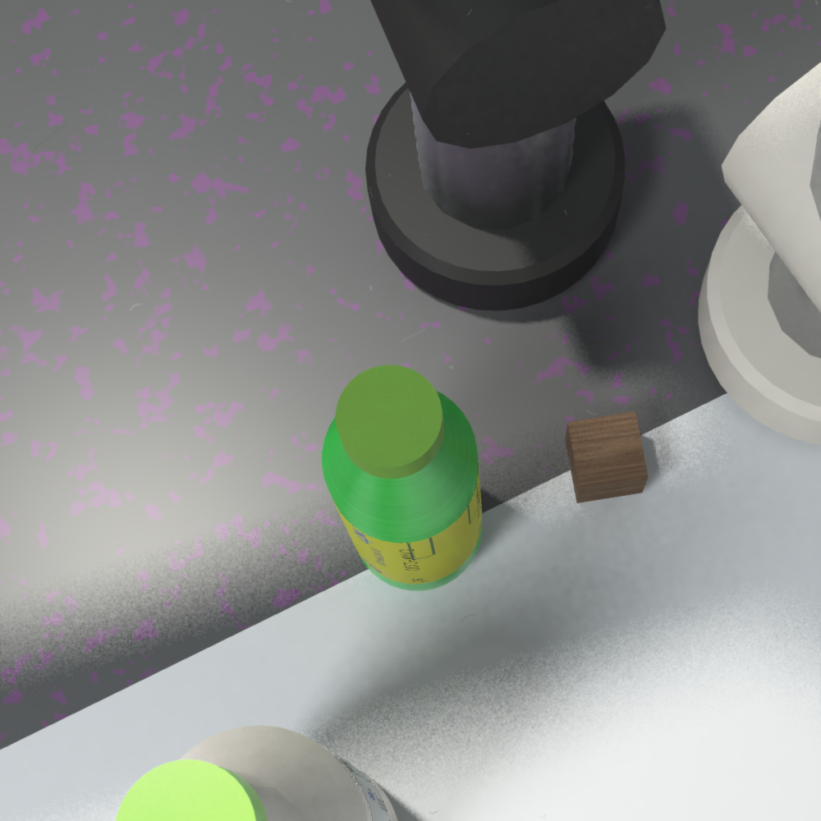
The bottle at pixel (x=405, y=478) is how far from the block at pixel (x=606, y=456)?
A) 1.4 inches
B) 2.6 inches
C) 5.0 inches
C) 5.0 inches
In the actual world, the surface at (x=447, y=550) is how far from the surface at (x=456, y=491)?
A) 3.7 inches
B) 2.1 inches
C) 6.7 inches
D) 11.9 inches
B) 2.1 inches
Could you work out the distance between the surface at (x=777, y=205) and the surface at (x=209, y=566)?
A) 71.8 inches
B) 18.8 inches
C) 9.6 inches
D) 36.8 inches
C) 9.6 inches
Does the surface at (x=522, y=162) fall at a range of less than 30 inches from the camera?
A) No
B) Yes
B) Yes
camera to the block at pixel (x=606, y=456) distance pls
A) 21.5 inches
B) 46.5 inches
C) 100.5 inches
A) 21.5 inches
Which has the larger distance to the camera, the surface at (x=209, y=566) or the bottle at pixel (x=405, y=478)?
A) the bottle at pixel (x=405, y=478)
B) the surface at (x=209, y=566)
B) the surface at (x=209, y=566)
